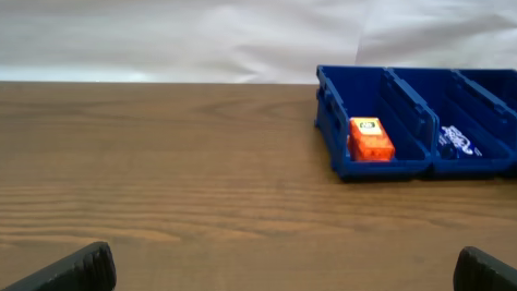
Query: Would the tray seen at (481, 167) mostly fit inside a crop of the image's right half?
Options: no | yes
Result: yes
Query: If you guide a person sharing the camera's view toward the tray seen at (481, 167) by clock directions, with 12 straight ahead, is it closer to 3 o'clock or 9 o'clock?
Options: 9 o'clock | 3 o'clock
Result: 3 o'clock
